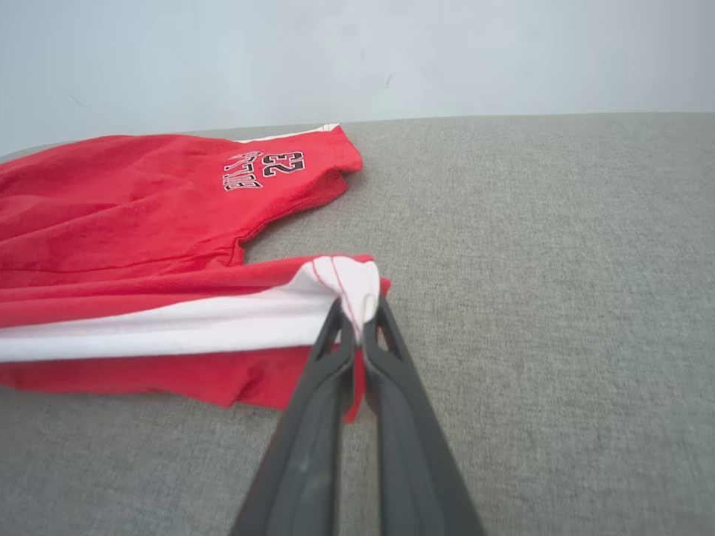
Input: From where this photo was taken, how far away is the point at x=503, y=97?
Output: approx. 499 millimetres
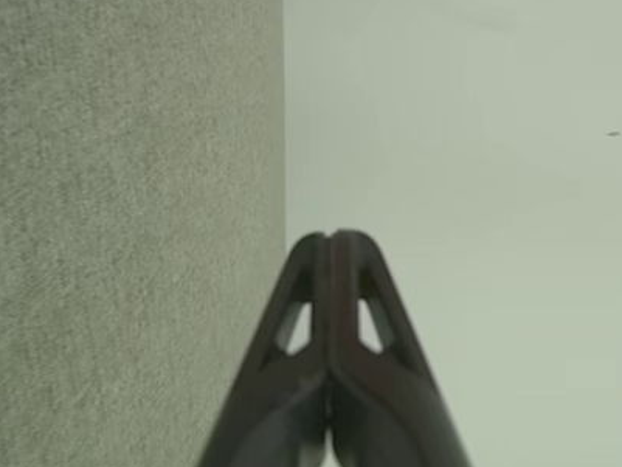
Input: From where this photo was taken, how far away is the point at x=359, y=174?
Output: approx. 611 millimetres
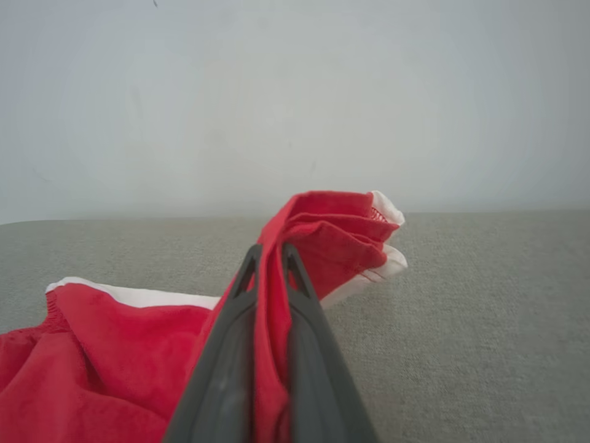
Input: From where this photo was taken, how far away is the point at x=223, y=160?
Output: approx. 484 millimetres
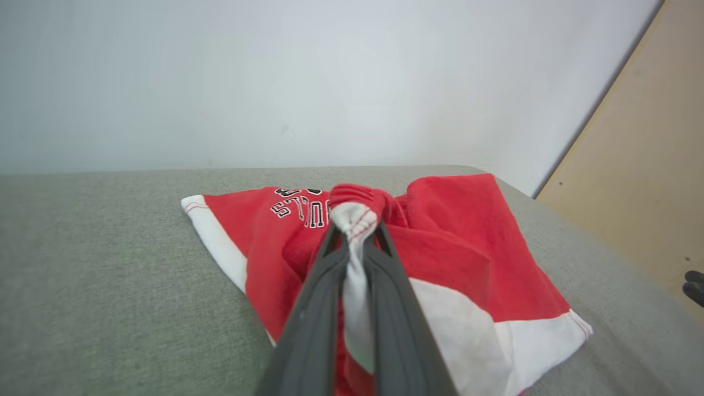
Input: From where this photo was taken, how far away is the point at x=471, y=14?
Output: approx. 526 millimetres
